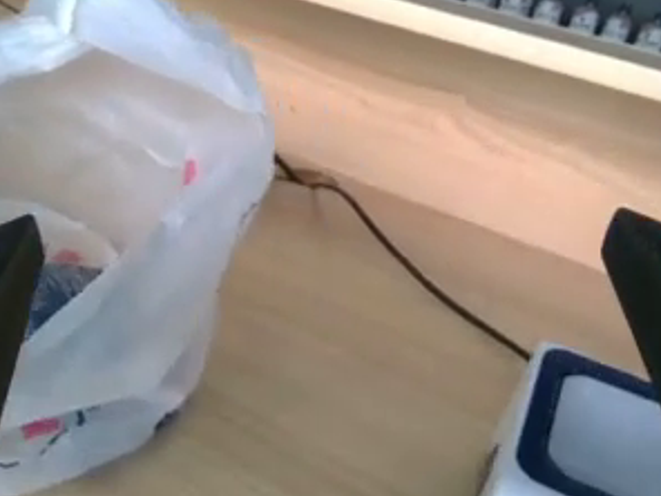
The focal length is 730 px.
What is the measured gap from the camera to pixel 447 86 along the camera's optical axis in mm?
590

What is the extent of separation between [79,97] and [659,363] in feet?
1.18

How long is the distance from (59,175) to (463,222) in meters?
0.33

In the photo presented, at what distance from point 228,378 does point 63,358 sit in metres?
0.13

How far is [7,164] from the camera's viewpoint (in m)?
0.41

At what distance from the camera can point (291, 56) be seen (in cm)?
64.3

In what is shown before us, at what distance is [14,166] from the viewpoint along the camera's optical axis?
415 mm

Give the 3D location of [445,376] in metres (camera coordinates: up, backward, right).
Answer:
(-0.069, -0.396, 0.061)

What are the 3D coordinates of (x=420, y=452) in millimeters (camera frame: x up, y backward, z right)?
(-94, -336, 41)

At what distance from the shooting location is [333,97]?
2.095 ft

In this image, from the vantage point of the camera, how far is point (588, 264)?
0.58 m

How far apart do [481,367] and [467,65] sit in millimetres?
264

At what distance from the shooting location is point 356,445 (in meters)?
0.33

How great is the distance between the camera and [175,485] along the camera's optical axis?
11.14 inches

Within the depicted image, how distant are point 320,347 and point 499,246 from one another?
0.24 m

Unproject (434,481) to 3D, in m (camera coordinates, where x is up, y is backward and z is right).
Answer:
(-0.102, -0.321, 0.045)

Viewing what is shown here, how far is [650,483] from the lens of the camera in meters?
0.25

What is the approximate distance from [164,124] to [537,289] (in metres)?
0.29
